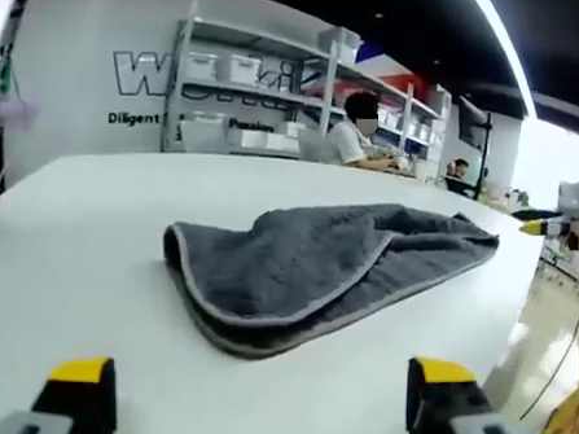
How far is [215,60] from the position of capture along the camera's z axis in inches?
83.45

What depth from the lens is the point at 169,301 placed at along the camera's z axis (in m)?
0.192

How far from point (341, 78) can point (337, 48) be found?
0.765 metres

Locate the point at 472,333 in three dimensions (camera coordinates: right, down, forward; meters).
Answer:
(0.180, 0.108, 0.202)

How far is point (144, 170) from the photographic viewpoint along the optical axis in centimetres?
66.2

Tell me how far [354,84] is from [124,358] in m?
4.093

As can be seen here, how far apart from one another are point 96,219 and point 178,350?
0.272 metres

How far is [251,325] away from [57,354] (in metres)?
0.135

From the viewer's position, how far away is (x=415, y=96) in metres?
4.500

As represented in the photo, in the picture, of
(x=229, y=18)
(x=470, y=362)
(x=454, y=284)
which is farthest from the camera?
(x=229, y=18)

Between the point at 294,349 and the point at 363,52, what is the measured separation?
14.554 feet

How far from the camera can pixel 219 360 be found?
147 millimetres

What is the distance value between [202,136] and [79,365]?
1.680m

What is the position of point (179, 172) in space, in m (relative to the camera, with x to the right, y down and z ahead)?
(-0.290, -0.120, 0.676)

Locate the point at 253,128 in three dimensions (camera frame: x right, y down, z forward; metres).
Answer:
(-0.403, -1.008, 2.979)

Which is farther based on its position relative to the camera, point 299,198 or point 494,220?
point 494,220

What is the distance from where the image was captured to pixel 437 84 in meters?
4.510

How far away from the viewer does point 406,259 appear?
0.326 meters

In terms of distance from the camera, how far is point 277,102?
302.2cm

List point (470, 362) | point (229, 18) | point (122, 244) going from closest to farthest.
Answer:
point (470, 362)
point (122, 244)
point (229, 18)

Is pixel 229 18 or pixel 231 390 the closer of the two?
pixel 231 390

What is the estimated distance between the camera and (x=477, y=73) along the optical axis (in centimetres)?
348.5

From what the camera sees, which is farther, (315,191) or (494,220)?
(494,220)
